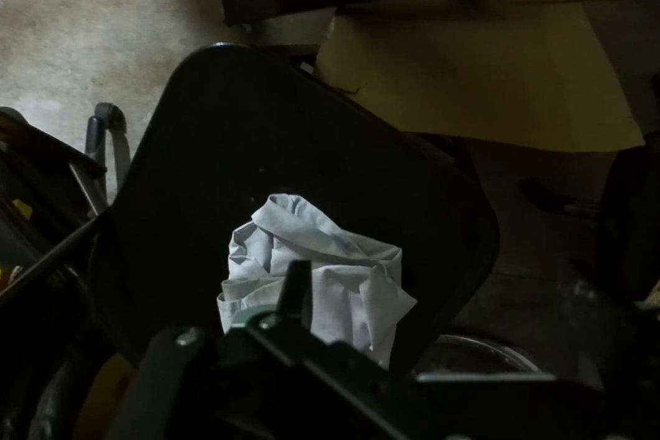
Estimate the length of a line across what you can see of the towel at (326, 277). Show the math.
Physical size: about 20.0 cm
Edge pixels: (229, 256), (411, 297)
Size in the image = sqrt((411 - 229)^2 + (297 - 256)^2) = 187 px
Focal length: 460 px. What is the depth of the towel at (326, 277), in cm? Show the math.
Depth = focal length * physical size / size in the image = 460 * 20.0 / 187 = 49.2 cm
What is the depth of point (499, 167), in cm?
112.5
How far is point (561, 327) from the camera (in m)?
1.220
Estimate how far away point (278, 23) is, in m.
1.135
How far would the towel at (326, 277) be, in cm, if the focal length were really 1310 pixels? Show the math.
Depth = focal length * physical size / size in the image = 1310 * 20.0 / 187 = 140.1 cm
